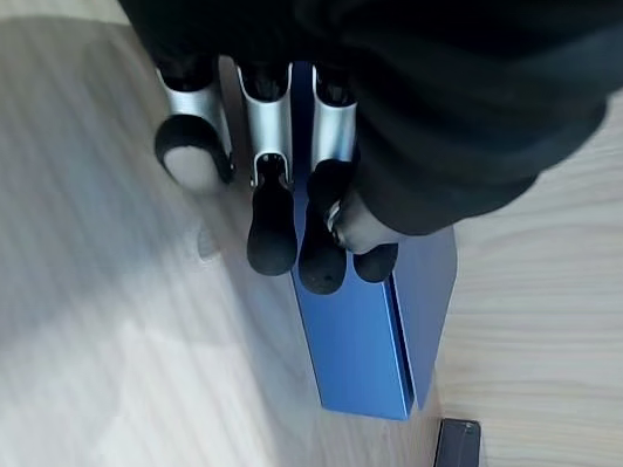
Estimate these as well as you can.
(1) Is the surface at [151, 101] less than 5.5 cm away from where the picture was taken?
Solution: no
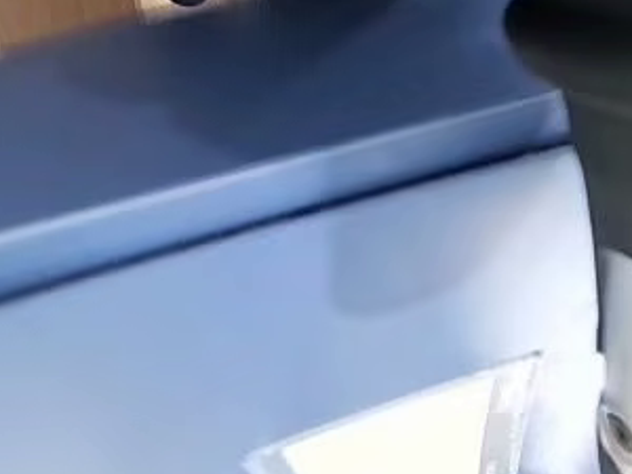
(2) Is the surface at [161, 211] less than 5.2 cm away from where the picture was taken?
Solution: no
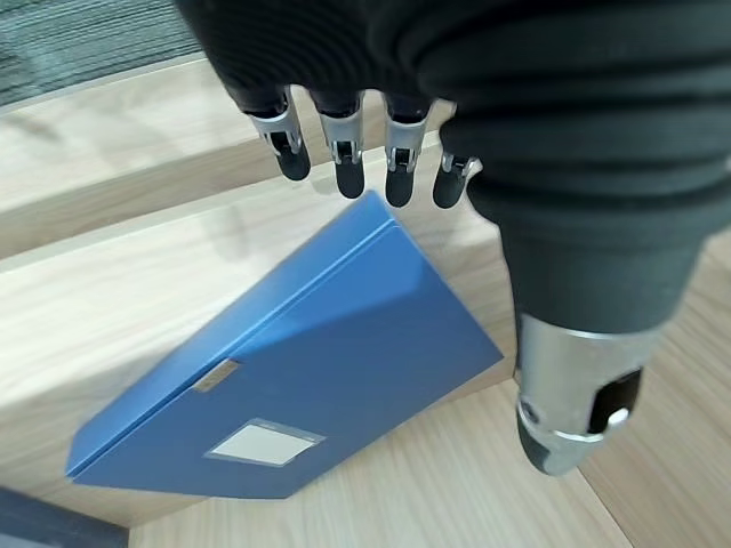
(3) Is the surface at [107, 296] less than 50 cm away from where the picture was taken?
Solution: yes
